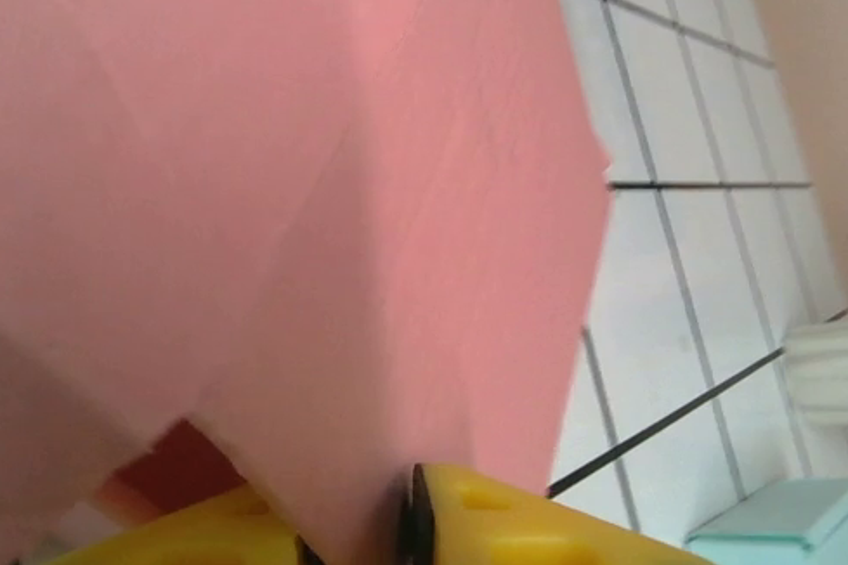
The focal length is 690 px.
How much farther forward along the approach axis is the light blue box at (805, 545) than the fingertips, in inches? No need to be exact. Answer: 4 in.
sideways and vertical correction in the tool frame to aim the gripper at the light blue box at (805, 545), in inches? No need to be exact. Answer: 6 in to the right / 5 in down.
